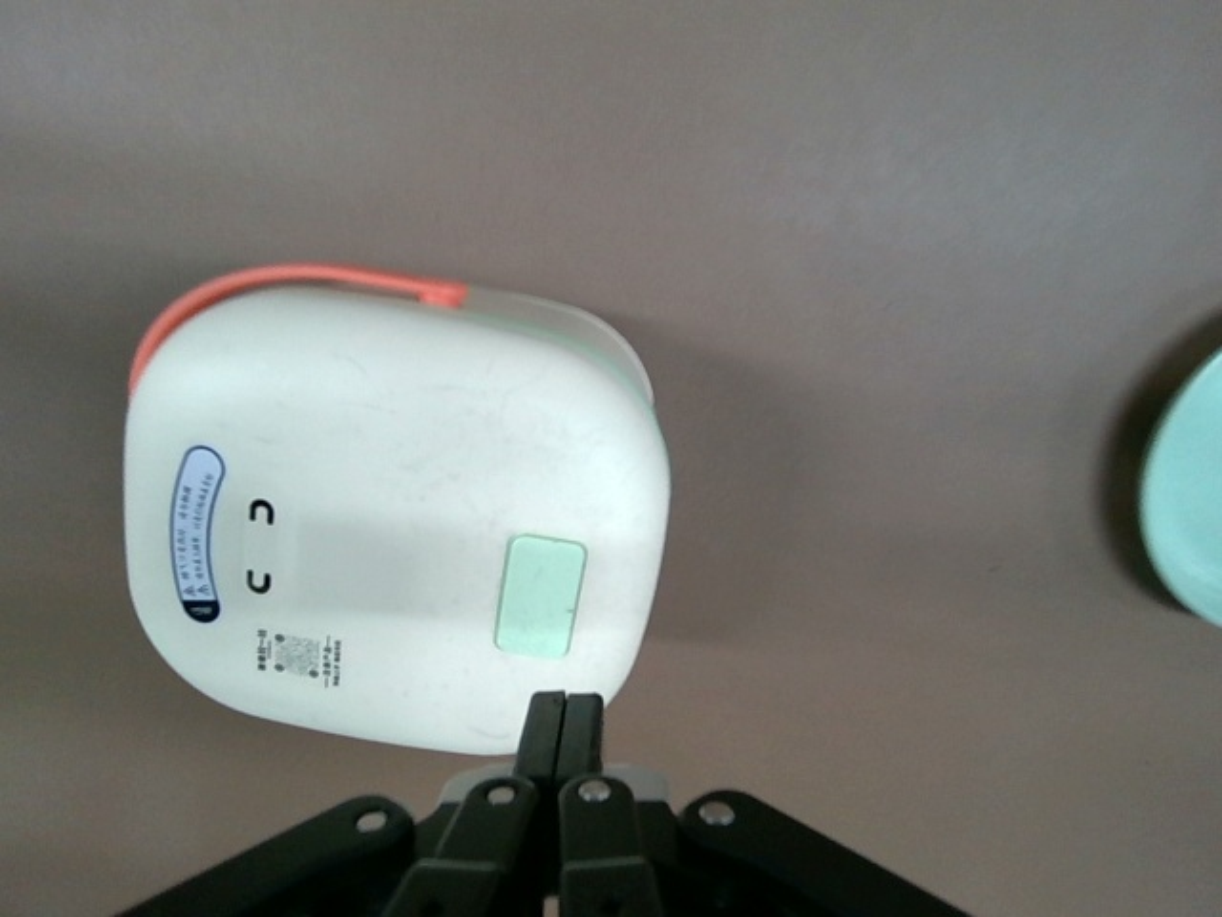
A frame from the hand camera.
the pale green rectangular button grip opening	2.6 cm
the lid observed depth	24.1 cm
